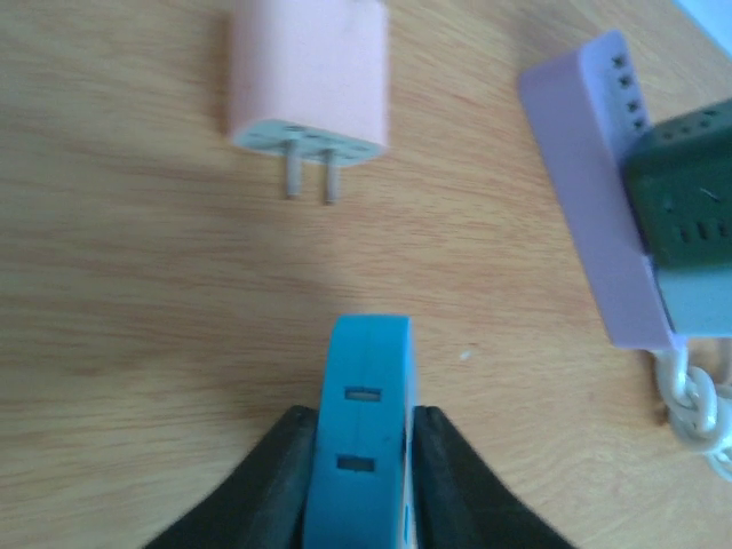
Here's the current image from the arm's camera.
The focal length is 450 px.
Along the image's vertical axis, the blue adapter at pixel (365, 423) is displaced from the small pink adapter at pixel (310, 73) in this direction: down.
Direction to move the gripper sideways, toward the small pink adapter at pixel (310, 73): left.
